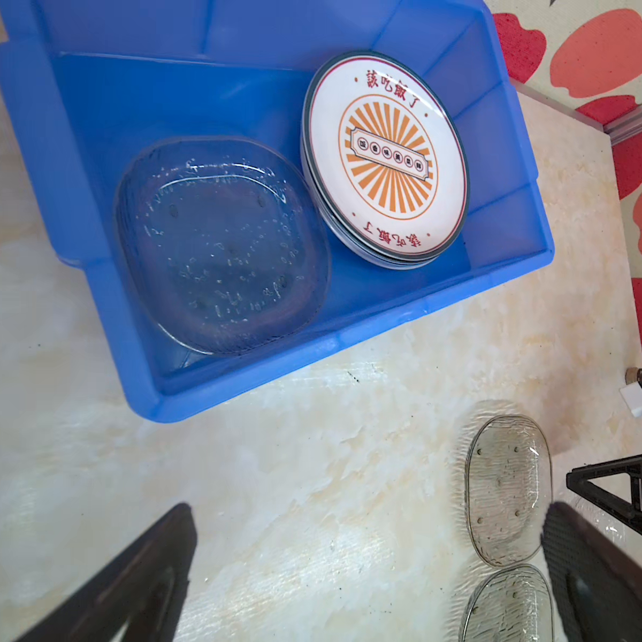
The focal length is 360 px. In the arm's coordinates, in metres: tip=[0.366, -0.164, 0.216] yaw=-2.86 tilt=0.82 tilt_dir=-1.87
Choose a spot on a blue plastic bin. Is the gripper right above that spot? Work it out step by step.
Blue plastic bin: at (116, 74)
Going straight down, the gripper lands at: (226, 436)
Error right in the image ≈ -0.092 m
Error up in the image ≈ 0.238 m
Image right, in the arm's axes = (cos(yaw), sin(yaw)) = (cos(-2.86), sin(-2.86)) = (-0.961, -0.278)
Image up, in the arm's axes = (-sin(yaw), cos(yaw)) = (0.278, -0.961)
Move = error right * image right + error up * image up = -0.092 * (-0.961, -0.278) + 0.238 * (0.278, -0.961) = (0.155, -0.203) m
Target = tip + move = (0.366, -0.164) + (0.155, -0.203) = (0.521, -0.367) m
Length of the move = sqrt(0.155^2 + (-0.203)^2) = 0.255 m
Lined up (within 0.02 m)? 0.255 >= 0.02, so no
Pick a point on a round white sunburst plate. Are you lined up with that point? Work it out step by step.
Round white sunburst plate: at (384, 157)
Going straight down, the gripper lands at: (226, 436)
Error right in the image ≈ 0.114 m
Error up in the image ≈ 0.230 m
Image right, in the arm's axes = (cos(yaw), sin(yaw)) = (cos(-2.86), sin(-2.86)) = (-0.961, -0.278)
Image up, in the arm's axes = (-sin(yaw), cos(yaw)) = (0.278, -0.961)
Move = error right * image right + error up * image up = 0.114 * (-0.961, -0.278) + 0.230 * (0.278, -0.961) = (-0.046, -0.253) m
Target = tip + move = (0.366, -0.164) + (-0.046, -0.253) = (0.320, -0.417) m
Length of the move = sqrt((-0.046)^2 + (-0.253)^2) = 0.257 m
Lined up (within 0.02 m)? 0.257 >= 0.02, so no
